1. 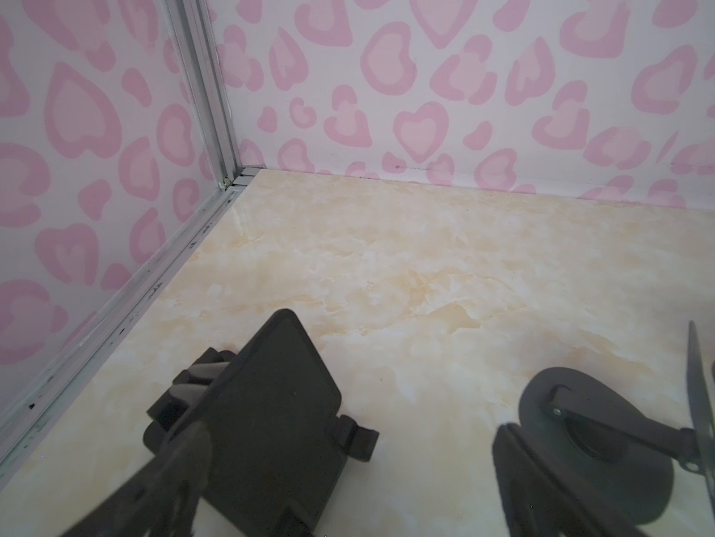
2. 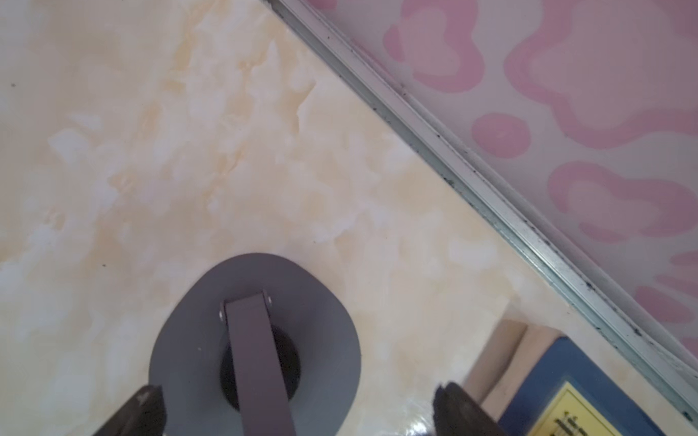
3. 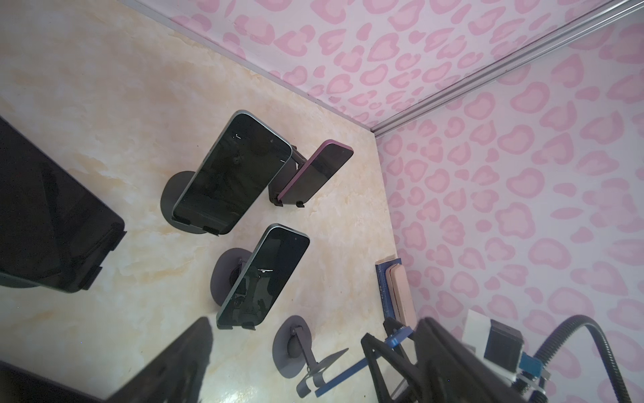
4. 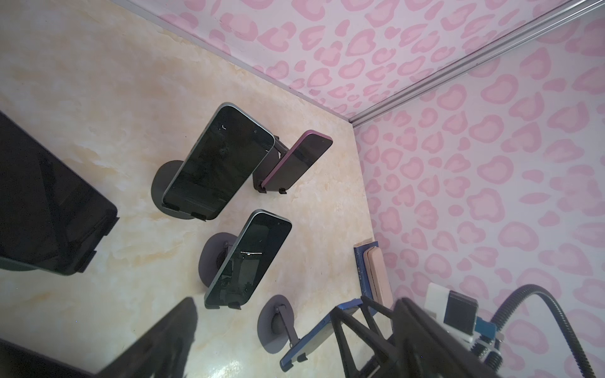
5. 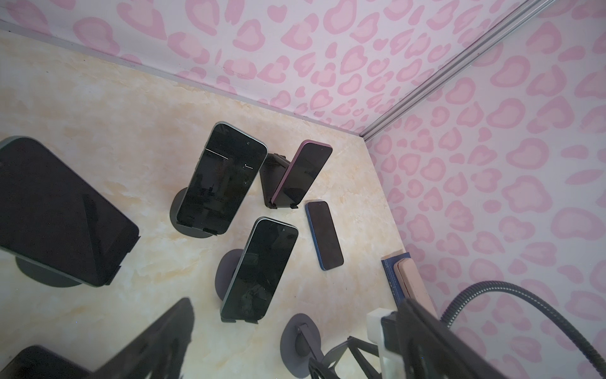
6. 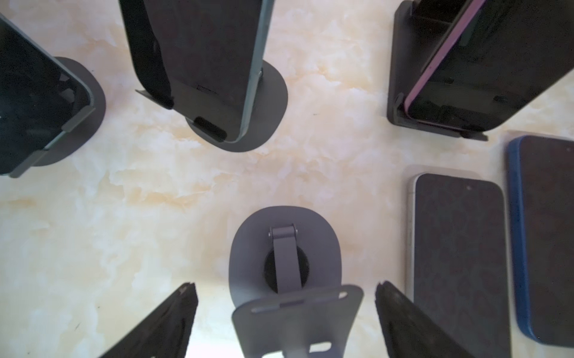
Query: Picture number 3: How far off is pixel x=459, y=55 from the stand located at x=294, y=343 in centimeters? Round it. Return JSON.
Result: {"result_cm": 71}
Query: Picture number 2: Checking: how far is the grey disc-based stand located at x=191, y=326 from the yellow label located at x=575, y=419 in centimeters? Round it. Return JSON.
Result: {"result_cm": 16}
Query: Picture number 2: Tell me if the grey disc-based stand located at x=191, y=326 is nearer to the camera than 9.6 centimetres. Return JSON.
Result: {"result": false}
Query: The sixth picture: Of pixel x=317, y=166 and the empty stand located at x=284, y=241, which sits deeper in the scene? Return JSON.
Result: {"result": "pixel x=317, y=166"}
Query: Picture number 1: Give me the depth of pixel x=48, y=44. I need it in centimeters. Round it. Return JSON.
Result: {"result_cm": 24}
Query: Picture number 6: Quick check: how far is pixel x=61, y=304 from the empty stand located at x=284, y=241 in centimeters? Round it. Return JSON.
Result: {"result_cm": 16}
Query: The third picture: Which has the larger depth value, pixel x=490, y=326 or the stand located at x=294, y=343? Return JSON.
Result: {"result": "stand located at x=294, y=343"}
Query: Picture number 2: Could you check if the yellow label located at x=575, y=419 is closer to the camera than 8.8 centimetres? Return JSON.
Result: {"result": false}
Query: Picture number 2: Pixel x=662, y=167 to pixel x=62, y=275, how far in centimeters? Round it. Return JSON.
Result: {"result_cm": 27}
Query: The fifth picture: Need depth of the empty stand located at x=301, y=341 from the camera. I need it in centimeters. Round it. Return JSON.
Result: {"result_cm": 36}
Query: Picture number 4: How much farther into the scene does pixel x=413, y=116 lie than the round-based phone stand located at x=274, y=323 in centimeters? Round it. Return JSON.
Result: {"result_cm": 34}
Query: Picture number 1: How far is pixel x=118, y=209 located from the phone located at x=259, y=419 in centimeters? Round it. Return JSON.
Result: {"result_cm": 32}
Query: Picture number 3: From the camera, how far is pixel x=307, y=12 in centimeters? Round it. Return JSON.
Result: {"result_cm": 40}
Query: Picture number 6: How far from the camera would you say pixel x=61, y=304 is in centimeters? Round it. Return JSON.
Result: {"result_cm": 14}
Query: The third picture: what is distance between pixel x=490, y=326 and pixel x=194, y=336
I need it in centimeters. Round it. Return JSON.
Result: {"result_cm": 26}
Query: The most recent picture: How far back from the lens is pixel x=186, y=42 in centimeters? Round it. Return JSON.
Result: {"result_cm": 9}
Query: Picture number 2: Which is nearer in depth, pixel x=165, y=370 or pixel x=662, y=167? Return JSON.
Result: {"result": "pixel x=165, y=370"}
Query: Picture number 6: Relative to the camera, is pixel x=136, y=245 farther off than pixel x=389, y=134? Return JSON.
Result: {"result": false}
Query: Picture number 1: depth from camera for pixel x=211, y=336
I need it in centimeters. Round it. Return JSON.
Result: {"result_cm": 24}
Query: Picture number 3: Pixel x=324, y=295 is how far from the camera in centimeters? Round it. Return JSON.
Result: {"result_cm": 46}
